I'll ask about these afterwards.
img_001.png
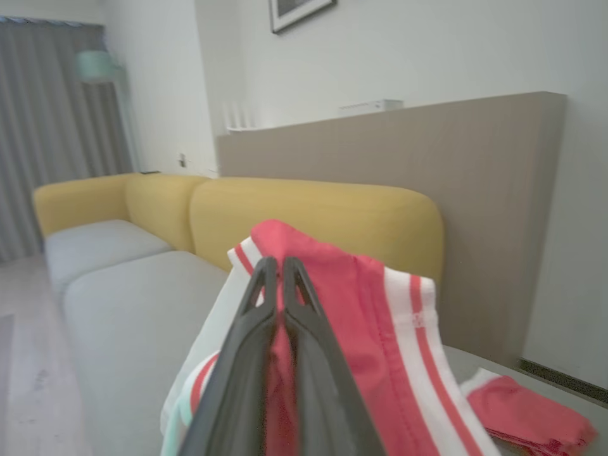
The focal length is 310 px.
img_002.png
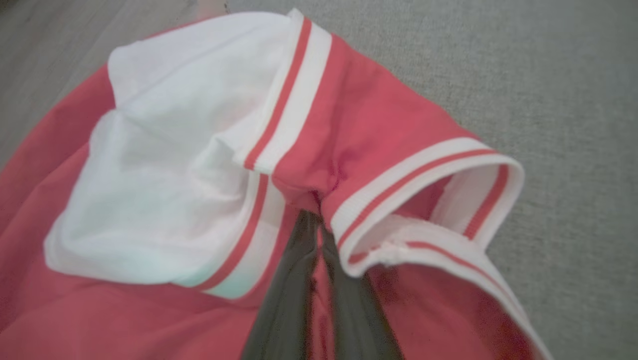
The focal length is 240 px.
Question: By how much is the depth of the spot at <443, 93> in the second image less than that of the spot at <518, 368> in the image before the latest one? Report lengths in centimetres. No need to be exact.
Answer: 94 centimetres

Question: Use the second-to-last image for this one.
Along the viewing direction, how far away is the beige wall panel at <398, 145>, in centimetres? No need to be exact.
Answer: around 98 centimetres

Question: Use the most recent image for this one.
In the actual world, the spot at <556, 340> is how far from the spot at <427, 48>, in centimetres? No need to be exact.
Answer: around 15 centimetres

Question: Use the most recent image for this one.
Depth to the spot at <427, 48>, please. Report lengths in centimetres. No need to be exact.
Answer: around 13 centimetres

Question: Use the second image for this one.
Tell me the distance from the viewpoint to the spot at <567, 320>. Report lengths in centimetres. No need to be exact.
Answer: around 9 centimetres

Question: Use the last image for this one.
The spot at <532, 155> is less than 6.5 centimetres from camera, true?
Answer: no

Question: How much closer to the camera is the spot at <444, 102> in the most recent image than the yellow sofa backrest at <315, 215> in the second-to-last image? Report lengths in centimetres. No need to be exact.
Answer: 76 centimetres

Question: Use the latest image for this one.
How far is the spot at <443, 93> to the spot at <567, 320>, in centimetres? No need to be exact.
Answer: around 11 centimetres

